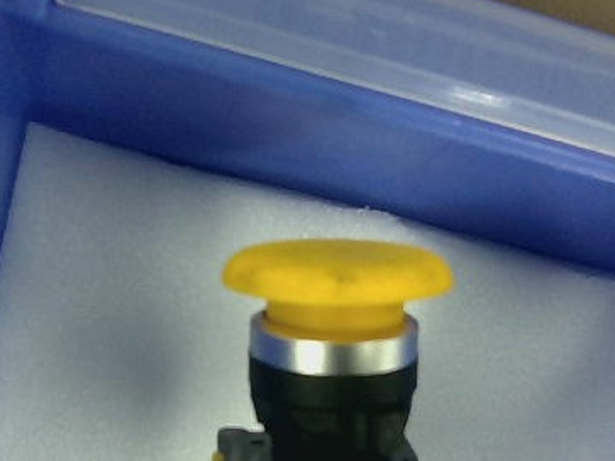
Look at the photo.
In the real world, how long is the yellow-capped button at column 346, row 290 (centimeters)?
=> approx. 4 centimeters
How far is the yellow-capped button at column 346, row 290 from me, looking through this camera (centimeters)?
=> approx. 13 centimeters
